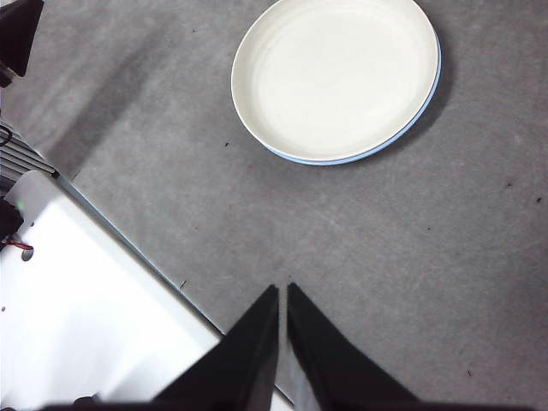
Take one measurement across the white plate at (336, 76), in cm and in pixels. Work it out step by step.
Real size ≈ 21.3 cm
Opposite edges: (231, 82), (437, 82)
Size in the image = 437 - 231 = 206 px
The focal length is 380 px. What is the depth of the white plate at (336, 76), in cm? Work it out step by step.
Depth = focal length × real size / size in the image = 380 × 21.3 / 206 = 39.3 cm
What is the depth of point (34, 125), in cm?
54.6
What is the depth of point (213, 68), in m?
0.472
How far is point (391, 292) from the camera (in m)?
0.326
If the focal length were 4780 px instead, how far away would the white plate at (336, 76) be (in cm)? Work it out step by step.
Depth = focal length × real size / size in the image = 4780 × 21.3 / 206 = 494.2 cm
